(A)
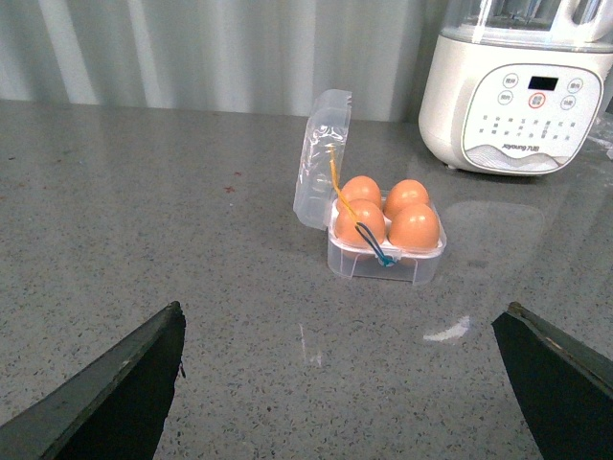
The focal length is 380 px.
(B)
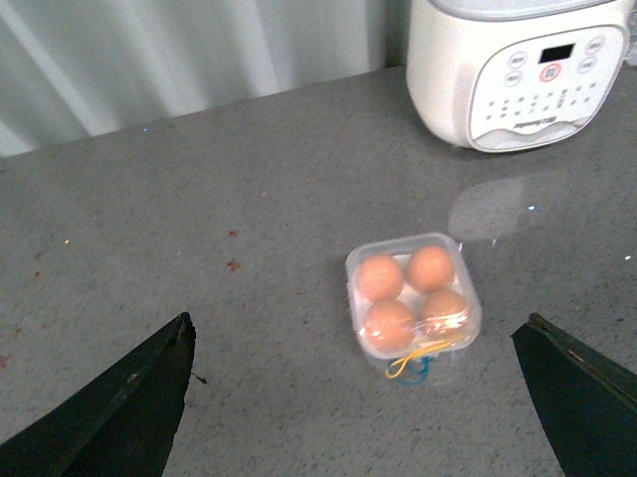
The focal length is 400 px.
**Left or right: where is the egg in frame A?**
right

